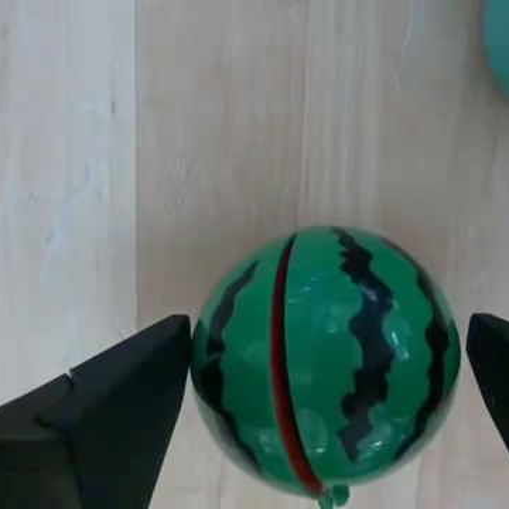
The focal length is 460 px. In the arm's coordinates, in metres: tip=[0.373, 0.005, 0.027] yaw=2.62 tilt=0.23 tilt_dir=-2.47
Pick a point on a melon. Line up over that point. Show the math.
Melon: at (323, 359)
Where the gripper would land: (334, 338)
Error right in the picture ≈ -0.006 m
Error up in the picture ≈ 0.002 m
Picture right, in the arm's axes = (cos(yaw), sin(yaw)) = (cos(2.62), sin(2.62)) = (-0.867, 0.498)
Picture up, in the arm's axes = (-sin(yaw), cos(yaw)) = (-0.498, -0.867)
Move = error right * picture right + error up * picture up = -0.006 * (-0.867, 0.498) + 0.002 * (-0.498, -0.867) = (0.004, -0.005) m
New position = tip + move = (0.373, 0.005) + (0.004, -0.005) = (0.377, 0.000) m
Distance to move = sqrt(0.004^2 + (-0.005)^2) = 0.006 m
Already lined up (within 0.02 m)? 0.006 < 0.02, so yes
